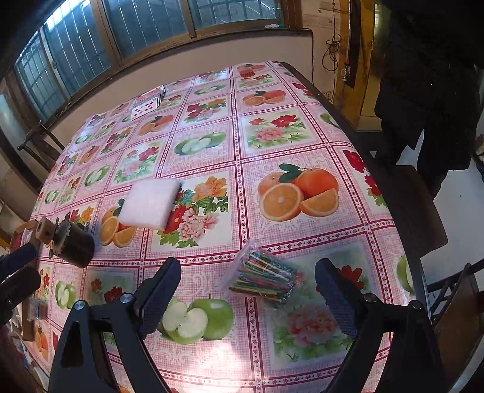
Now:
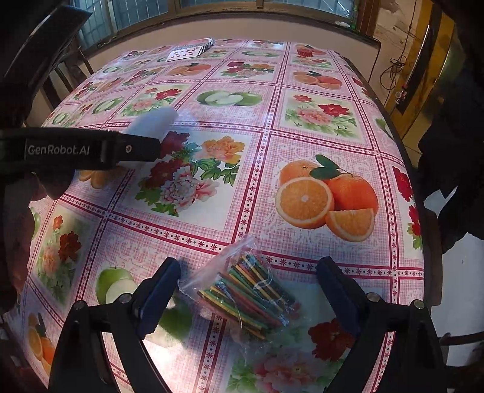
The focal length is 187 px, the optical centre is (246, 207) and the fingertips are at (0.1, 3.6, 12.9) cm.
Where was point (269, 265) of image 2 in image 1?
[270, 253]
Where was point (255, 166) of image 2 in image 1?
[238, 191]
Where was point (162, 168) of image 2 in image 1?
[172, 215]
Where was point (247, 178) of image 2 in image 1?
[236, 203]
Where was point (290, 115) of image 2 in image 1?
[251, 141]
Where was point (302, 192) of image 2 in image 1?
[278, 196]
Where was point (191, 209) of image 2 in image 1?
[206, 237]
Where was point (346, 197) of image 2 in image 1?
[311, 187]
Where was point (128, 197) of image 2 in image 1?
[154, 245]
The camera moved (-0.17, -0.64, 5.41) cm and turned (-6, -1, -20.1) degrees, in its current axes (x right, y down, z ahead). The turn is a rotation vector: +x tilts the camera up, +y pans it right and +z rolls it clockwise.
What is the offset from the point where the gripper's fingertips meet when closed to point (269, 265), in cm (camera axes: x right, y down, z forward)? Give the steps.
Same point in image 1: (270, 253)
Lens distortion: small
Without the rotation = (270, 253) rotated by (6, 1, 20.1) degrees = (259, 239)
Parallax in y = 239 - 265 = -26 px
Pixels from centre = 239 - 207 = 32 px
Depth = (focal length * move down - pixels from centre * move ahead) / parallax = (187 * (-0.64) - 32 * 5.41) / (-26) = (-119.68 - 173.12) / (-26) = -292.8 / (-26) = 11.3 cm
Right of the camera = (x - centre x) * depth / focal length = (269 - 246) * 11.3 / 187 = 1.4 cm
Down from the camera = (y - centre y) * depth / focal length = (265 - 207) * 11.3 / 187 = 3.5 cm
Offset = (right, down, depth) - fingertips = (1.4, 3.5, 11.3) - (0.1, 3.6, 12.9) = (1.3, -0.1, -1.6) cm
Would closing now pinch that exact spot? yes
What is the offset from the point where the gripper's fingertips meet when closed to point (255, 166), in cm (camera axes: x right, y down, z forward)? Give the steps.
Same point in image 1: (238, 191)
Lens distortion: small
Without the rotation = (238, 191) rotated by (6, 1, 20.1) degrees = (251, 170)
Parallax in x = 251 - 255 = -4 px, too small to triangulate
Depth ≈ 15.7 cm
Right of the camera ≈ 0.8 cm
Down from the camera ≈ -3.6 cm
Offset = (right, down, depth) - fingertips = (0.8, -3.6, 15.7) - (0.1, 3.6, 12.9) = (0.7, -7.2, 2.8) cm
Would closing now pinch that exact spot? no
